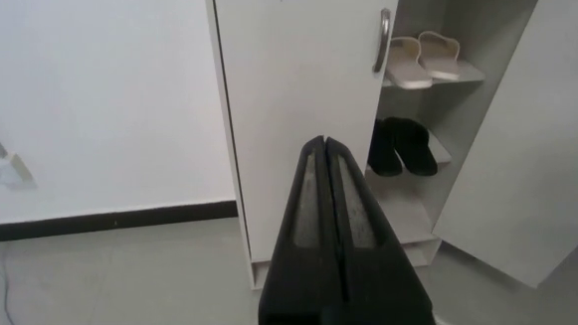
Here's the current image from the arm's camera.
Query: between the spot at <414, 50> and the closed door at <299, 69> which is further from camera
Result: The spot at <414, 50>.
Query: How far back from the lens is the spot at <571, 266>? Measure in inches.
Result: 36.1 inches.
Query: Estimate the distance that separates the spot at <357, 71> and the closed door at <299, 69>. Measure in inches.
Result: 3.4 inches.
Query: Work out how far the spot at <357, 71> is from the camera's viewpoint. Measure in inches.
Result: 18.7 inches.
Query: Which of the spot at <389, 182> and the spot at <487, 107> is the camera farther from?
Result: The spot at <389, 182>.
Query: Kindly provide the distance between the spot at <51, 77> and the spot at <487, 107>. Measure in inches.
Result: 34.7 inches.
